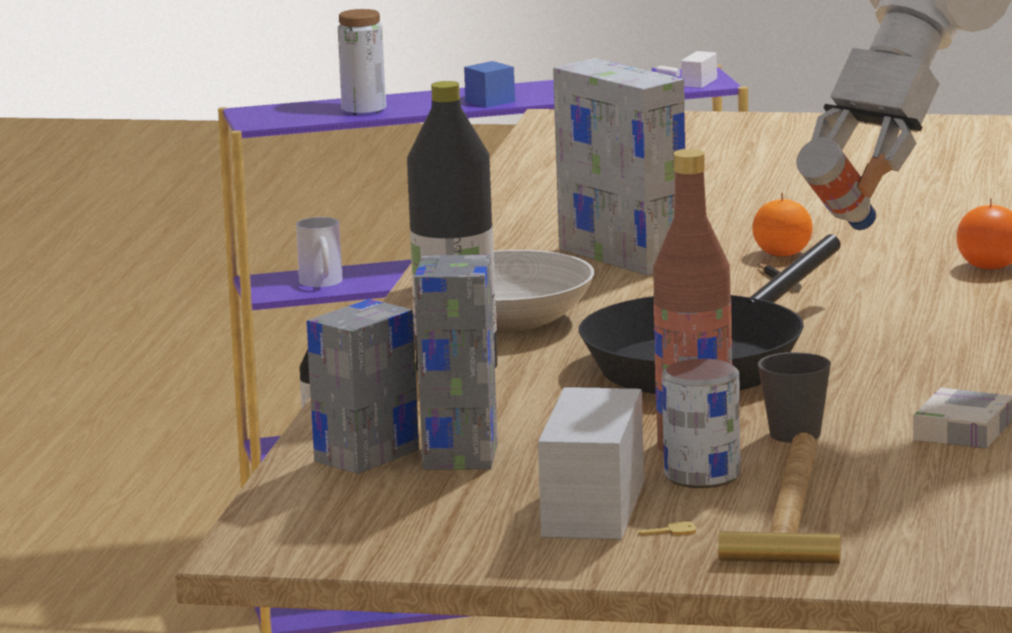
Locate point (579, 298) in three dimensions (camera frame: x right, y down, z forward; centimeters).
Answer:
(8.1, -2.0, 386.9)

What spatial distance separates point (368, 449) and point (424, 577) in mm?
298

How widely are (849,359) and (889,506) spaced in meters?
0.443

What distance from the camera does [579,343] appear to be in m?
3.826

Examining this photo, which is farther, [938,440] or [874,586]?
[938,440]

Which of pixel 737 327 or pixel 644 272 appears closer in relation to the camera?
pixel 737 327

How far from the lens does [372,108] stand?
5.217m

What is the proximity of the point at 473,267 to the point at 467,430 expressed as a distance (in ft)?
0.529

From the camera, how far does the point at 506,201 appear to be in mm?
4386

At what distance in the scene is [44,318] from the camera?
23.077ft

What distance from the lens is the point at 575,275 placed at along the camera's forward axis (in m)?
3.942

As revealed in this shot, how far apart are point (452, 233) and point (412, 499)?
1.311 ft

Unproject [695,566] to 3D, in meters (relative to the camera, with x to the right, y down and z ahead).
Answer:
(0.172, 0.227, 3.189)

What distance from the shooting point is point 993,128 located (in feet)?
15.230

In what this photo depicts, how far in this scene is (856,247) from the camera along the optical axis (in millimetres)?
4140

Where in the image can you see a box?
(456,361)

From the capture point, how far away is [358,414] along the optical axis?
135.35 inches
